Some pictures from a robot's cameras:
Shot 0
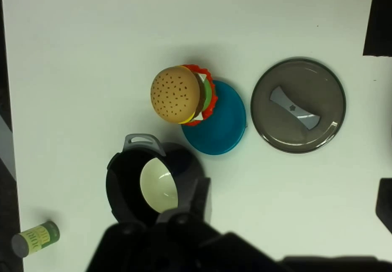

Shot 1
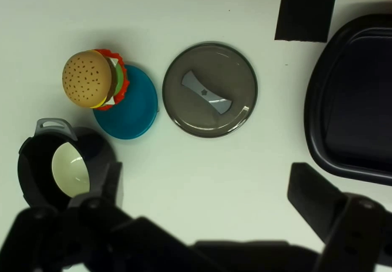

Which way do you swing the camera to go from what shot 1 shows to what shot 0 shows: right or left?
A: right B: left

B

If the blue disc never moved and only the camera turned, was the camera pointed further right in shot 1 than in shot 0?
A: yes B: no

A

